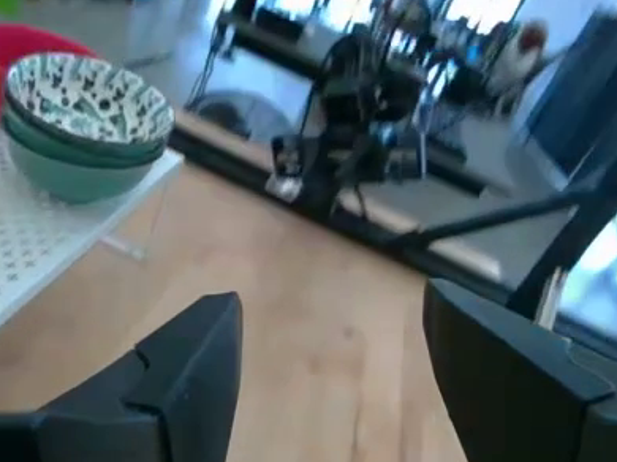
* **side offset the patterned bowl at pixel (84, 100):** left by 169 mm
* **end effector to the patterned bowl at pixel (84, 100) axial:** 317 mm
